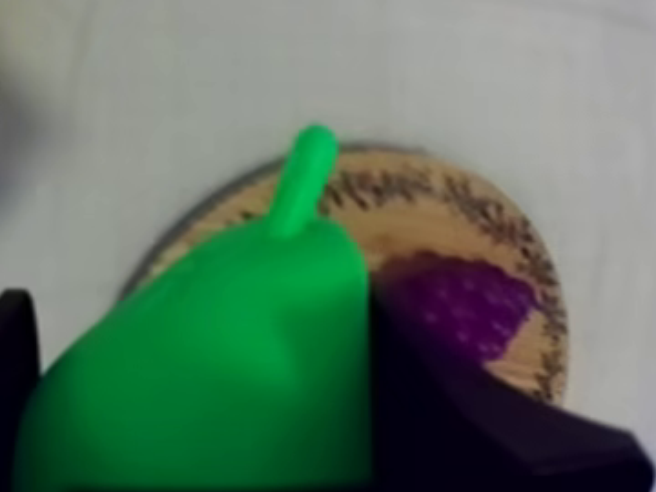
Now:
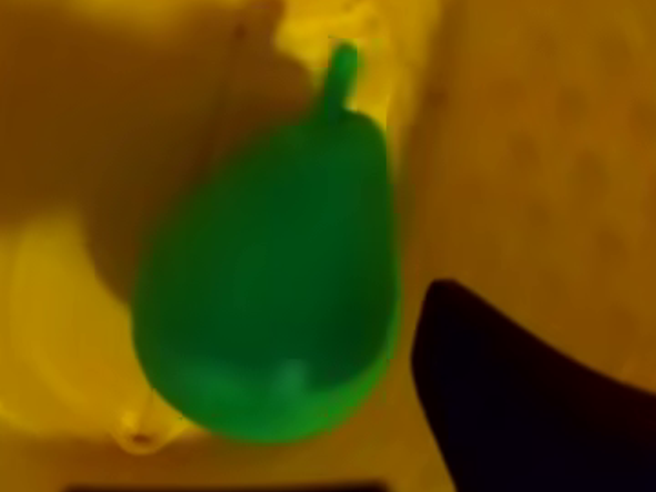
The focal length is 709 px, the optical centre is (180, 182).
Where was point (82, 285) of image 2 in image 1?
out of view
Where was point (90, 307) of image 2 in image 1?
out of view
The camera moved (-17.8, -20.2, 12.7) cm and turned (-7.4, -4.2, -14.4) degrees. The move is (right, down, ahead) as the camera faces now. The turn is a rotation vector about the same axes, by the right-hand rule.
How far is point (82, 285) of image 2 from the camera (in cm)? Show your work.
In image 1: out of view, so can't triangulate
Depth by eye ~ 19.4 cm
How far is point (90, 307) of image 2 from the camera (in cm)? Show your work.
In image 1: out of view, so can't triangulate
Depth by eye ~ 19.7 cm
